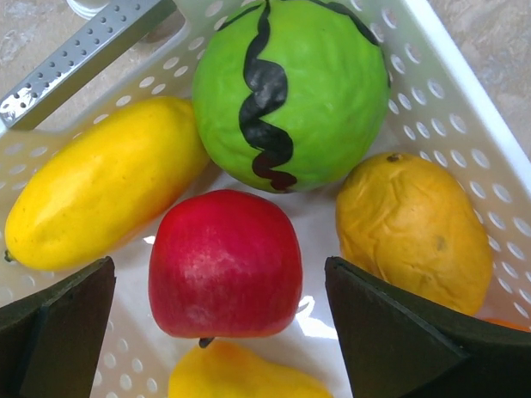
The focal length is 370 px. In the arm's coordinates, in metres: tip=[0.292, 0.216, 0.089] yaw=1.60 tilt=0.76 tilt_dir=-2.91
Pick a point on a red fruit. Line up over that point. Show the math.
Red fruit: pixel (226, 272)
Going straight down, the gripper lands at: (219, 274)
Error right in the picture: about 0.004 m
Error up in the picture: about 0.003 m
Picture right, in the arm's axes = (cos(yaw), sin(yaw)) = (cos(1.60), sin(1.60)) = (-0.029, 1.000)
Picture up, in the arm's axes = (-sin(yaw), cos(yaw)) = (-1.000, -0.029)
Move = error right * picture right + error up * picture up = 0.004 * (-0.029, 1.000) + 0.003 * (-1.000, -0.029) = (-0.003, 0.004) m
Target = tip + move = (0.292, 0.216) + (-0.003, 0.004) = (0.289, 0.220) m
Length of the move = sqrt((-0.003)^2 + 0.004^2) = 0.005 m
Lined up already (within 0.02 m)? 0.005 < 0.02, so yes
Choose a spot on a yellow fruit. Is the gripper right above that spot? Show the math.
Yellow fruit: pixel (119, 174)
Going straight down, the gripper lands at: (219, 274)
Error right in the picture: about -0.046 m
Error up in the picture: about 0.040 m
Picture right, in the arm's axes = (cos(yaw), sin(yaw)) = (cos(1.60), sin(1.60)) = (-0.029, 1.000)
Picture up, in the arm's axes = (-sin(yaw), cos(yaw)) = (-1.000, -0.029)
Move = error right * picture right + error up * picture up = -0.046 * (-0.029, 1.000) + 0.040 * (-1.000, -0.029) = (-0.039, -0.047) m
Target = tip + move = (0.292, 0.216) + (-0.039, -0.047) = (0.253, 0.169) m
Length of the move = sqrt((-0.039)^2 + (-0.047)^2) = 0.061 m
Lined up (within 0.02 m)? 0.061 >= 0.02, so no
